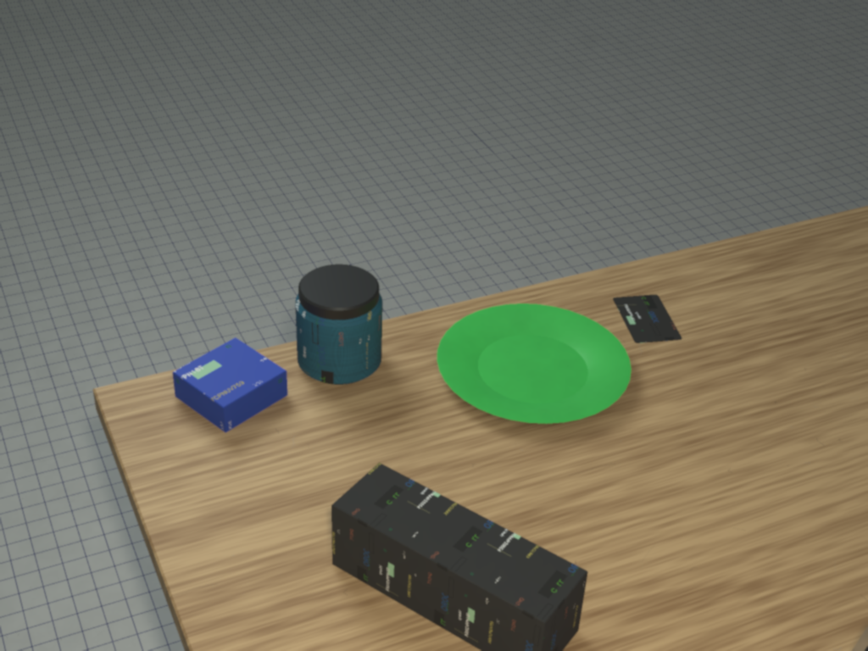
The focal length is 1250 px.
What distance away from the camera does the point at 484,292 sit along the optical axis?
9.812 feet

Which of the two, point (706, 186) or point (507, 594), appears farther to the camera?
point (706, 186)

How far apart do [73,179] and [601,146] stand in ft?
4.86

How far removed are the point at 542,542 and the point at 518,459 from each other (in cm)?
11.0

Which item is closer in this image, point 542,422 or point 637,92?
point 542,422

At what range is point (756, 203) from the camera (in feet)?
11.09

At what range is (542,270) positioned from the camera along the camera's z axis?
10.085 ft

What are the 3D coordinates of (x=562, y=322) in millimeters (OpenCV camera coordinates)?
(140, -3, 1356)

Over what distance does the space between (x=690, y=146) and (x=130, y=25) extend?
1.90 meters

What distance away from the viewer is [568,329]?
134.8cm

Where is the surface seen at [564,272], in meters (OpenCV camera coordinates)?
(0.323, -0.130, 3.072)

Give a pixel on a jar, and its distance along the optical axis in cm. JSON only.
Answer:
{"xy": [339, 324], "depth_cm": 122.4}

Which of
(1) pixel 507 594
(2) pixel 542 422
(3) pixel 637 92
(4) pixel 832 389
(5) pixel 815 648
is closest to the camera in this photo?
(1) pixel 507 594

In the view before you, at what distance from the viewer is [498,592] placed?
963 mm

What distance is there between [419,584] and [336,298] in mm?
330

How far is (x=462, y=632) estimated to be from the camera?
1.01 meters

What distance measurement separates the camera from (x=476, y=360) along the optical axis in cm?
130.7

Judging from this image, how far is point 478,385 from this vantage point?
1268 millimetres
